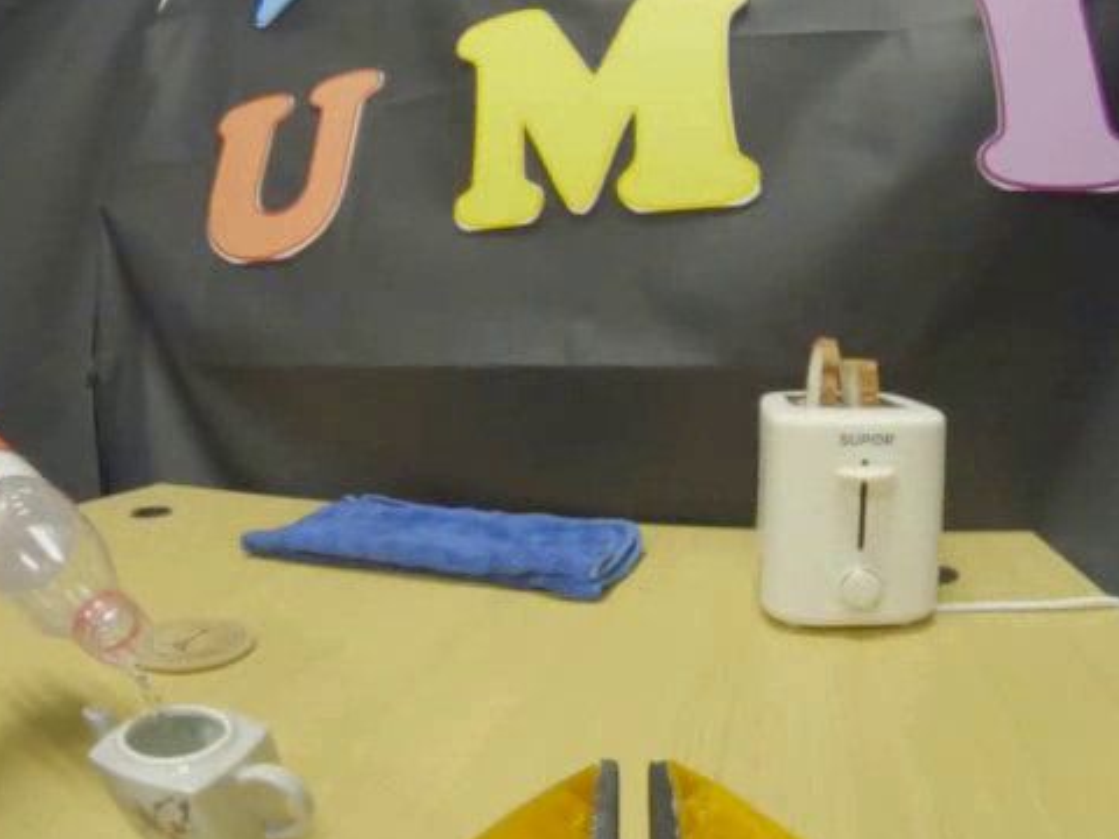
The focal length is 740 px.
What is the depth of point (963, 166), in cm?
58.1
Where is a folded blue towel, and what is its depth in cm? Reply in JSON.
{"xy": [448, 541], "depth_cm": 62.5}
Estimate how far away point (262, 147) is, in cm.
90.7
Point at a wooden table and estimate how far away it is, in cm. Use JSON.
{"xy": [1015, 819], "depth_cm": 24.5}
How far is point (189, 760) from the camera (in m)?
0.196
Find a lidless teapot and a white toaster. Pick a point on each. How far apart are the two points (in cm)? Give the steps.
Lidless teapot: at (187, 777), depth ≈ 19.0 cm
White toaster: at (854, 506), depth ≈ 46.4 cm
Offset in the image plane ≈ 29.8 cm
Depth offset = 46.4 − 19.0 = 27.4 cm
Total distance = √(offset in the image plane² + depth offset²) = √(29.8² + 27.4²) = 40.5 cm
